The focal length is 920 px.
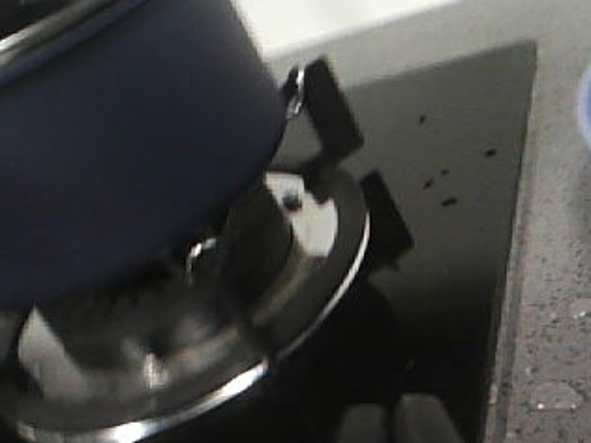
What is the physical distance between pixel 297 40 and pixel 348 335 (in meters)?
0.338

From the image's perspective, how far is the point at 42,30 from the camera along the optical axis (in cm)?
28.0

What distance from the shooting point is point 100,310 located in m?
0.363

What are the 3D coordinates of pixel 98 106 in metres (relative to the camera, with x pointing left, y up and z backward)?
(0.061, 0.036, -0.296)

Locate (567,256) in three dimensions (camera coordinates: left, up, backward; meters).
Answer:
(-0.101, -0.013, -0.335)

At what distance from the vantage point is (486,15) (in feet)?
1.792

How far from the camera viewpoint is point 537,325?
312mm

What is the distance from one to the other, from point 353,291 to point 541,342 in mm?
86

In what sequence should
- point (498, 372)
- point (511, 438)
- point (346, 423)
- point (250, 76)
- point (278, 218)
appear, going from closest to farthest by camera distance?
point (346, 423) → point (511, 438) → point (498, 372) → point (250, 76) → point (278, 218)

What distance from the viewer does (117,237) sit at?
31.3 cm

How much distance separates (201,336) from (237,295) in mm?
24

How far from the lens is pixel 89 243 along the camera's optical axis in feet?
1.020

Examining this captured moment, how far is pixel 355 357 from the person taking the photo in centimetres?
33.2

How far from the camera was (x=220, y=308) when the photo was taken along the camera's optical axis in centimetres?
36.6

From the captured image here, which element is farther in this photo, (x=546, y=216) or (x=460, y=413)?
(x=546, y=216)

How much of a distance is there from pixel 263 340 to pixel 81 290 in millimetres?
70

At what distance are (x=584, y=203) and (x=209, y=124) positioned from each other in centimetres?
15.1

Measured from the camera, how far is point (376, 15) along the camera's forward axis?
2.014ft

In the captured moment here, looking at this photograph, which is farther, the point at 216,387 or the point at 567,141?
the point at 567,141

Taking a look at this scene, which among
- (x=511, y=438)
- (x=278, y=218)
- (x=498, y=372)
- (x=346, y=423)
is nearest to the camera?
(x=346, y=423)

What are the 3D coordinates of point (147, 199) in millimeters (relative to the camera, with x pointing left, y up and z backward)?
(49, 7, -312)

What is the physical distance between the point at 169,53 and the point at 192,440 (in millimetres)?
136

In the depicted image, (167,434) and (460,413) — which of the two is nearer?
(460,413)
